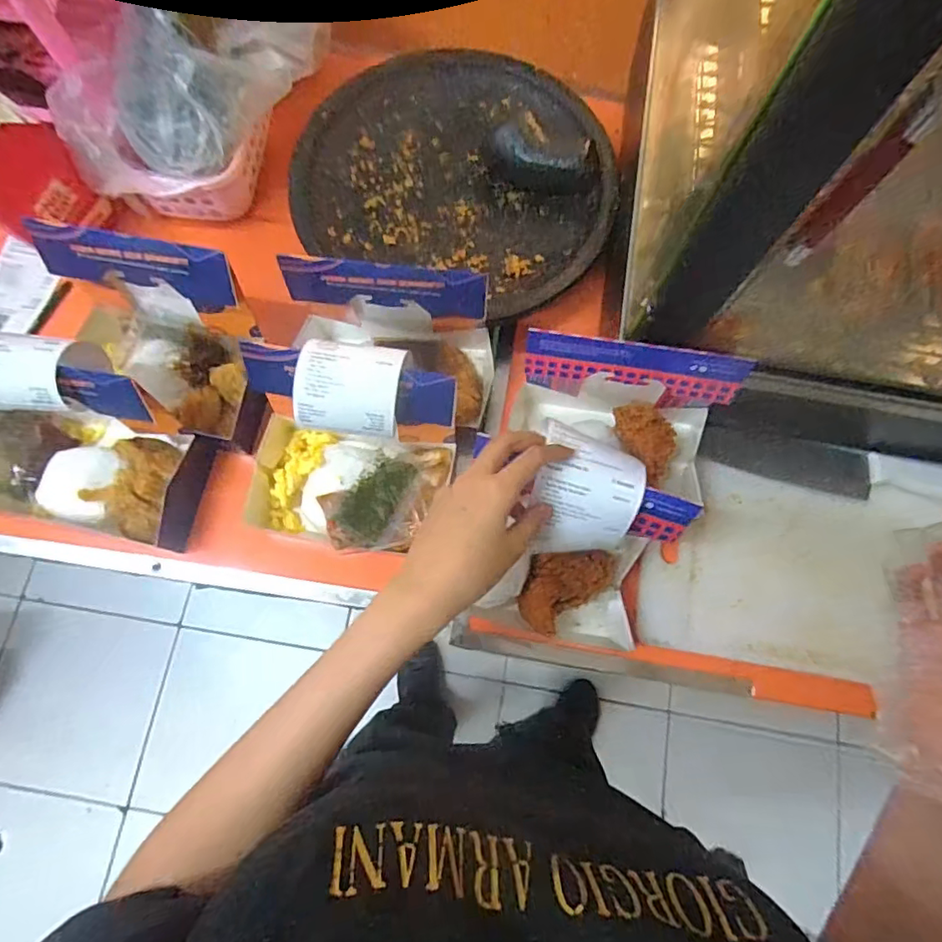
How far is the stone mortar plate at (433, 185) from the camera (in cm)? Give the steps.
Opposite edges: (288, 185), (617, 185)
Physical size ≈ 36.5 cm
Size in the image = 617 - 288 = 329 px
Focal length ≈ 550 px
Depth = focal length · physical size / size in the image = 550 · 36.5 / 329 = 61.0 cm
